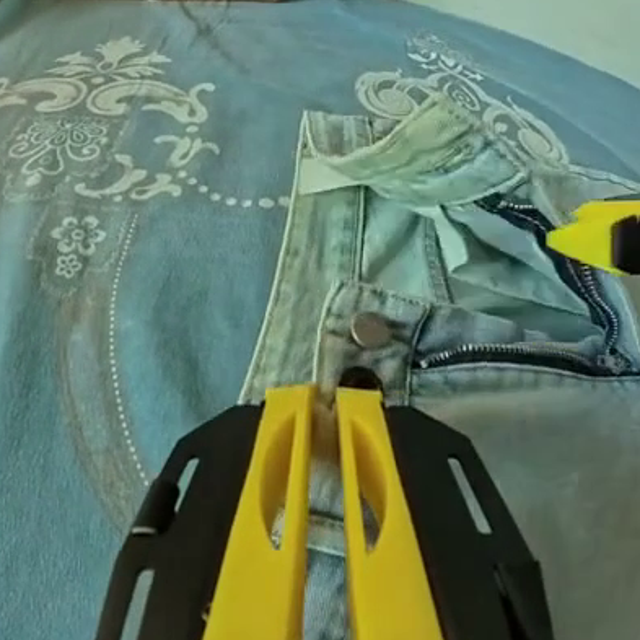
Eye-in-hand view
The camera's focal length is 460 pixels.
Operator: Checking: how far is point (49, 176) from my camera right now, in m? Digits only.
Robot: 0.531
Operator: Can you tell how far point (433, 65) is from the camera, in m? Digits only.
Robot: 0.846
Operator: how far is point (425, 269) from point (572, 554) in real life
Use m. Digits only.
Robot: 0.316
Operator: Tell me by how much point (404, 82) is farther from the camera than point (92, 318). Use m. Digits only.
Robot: 0.354
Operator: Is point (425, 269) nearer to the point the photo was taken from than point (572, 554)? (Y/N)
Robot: N
